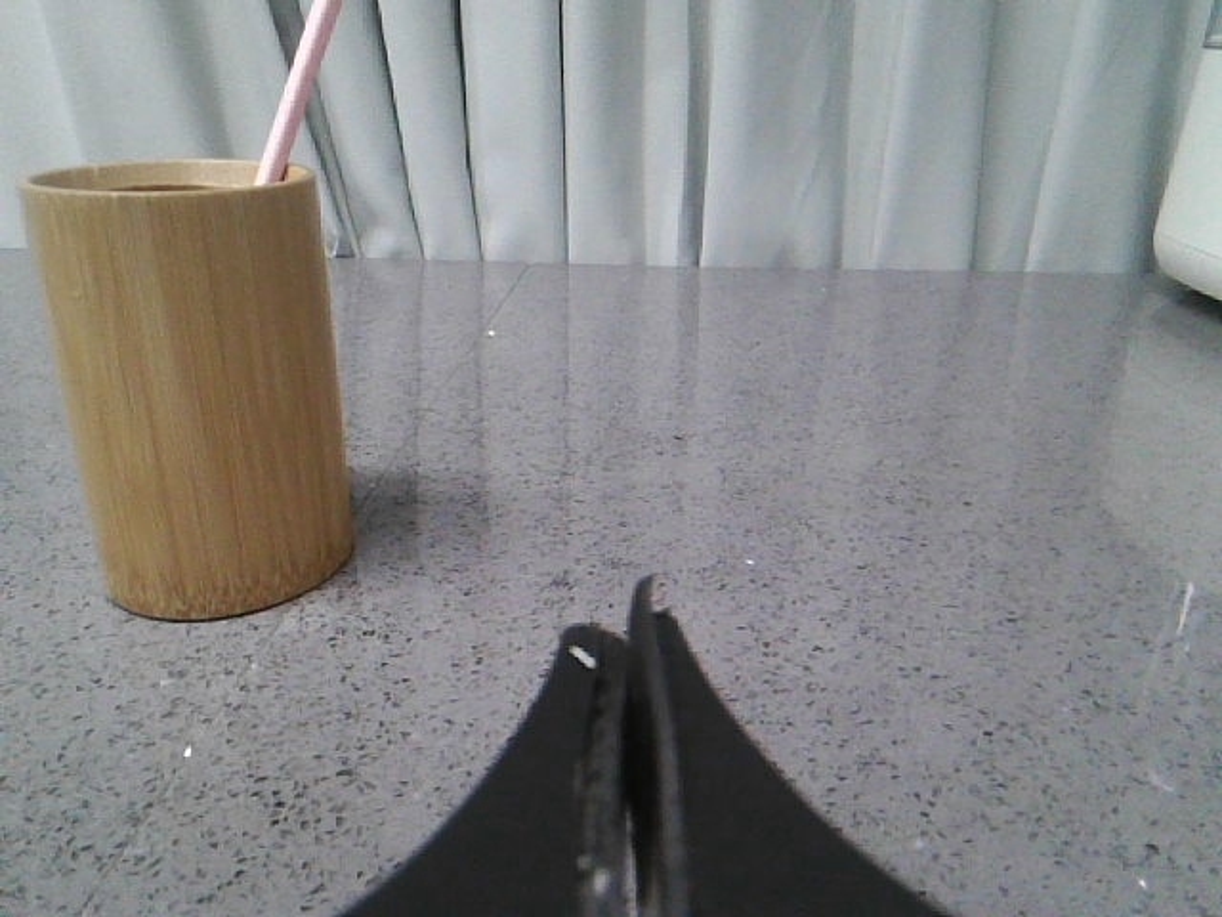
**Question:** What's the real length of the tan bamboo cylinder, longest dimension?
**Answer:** About 15.1 cm

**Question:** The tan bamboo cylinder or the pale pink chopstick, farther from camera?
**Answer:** The pale pink chopstick

